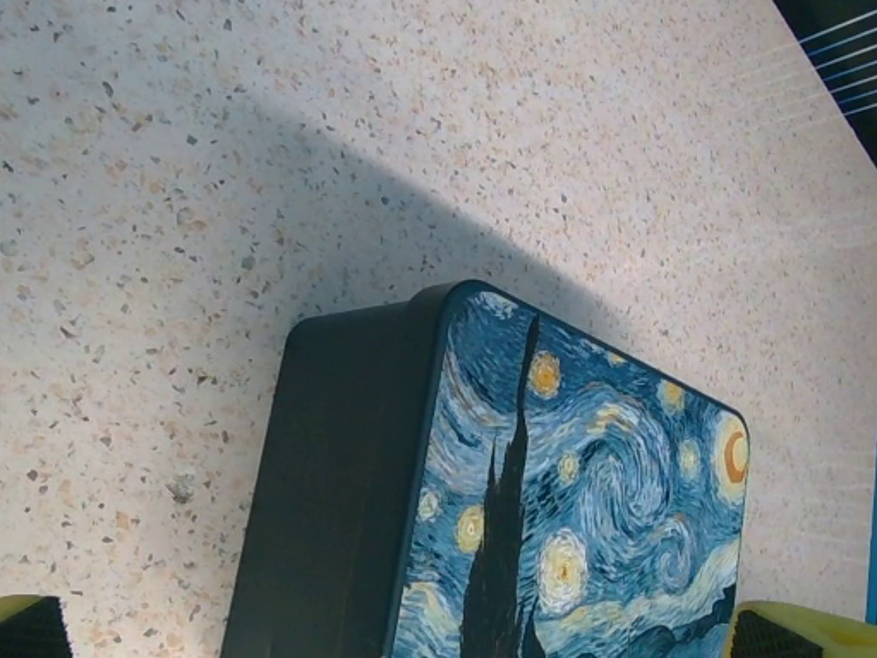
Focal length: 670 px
Question: Please find the distance between the box at 519,543 and the gripper's fingertips. Roughly is fine.
Answer: About 9 cm

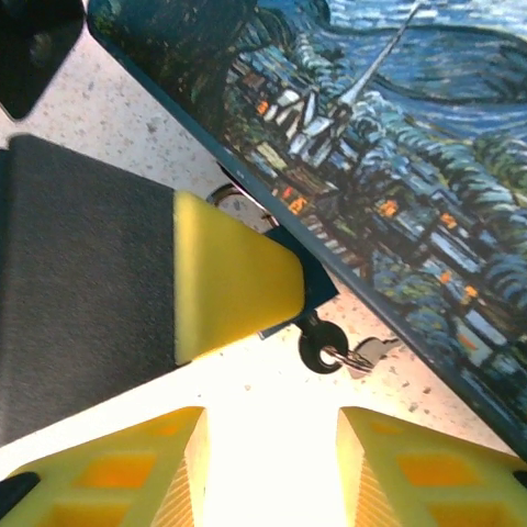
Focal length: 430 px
Question: Please find the distance between the rectangular printed box at 440,144 and the gripper's fingertips. Roughly is fine.
Answer: About 7 cm

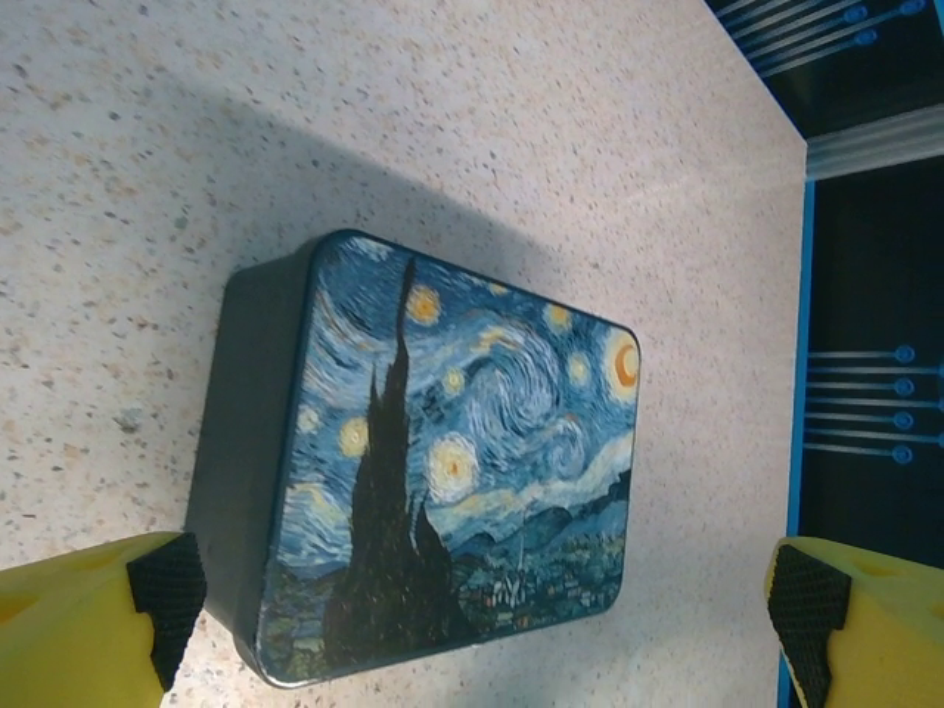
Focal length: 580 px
Question: Please find the distance between the box at 457,472 and the gripper's fingertips. Roughly is fine.
Answer: About 10 cm

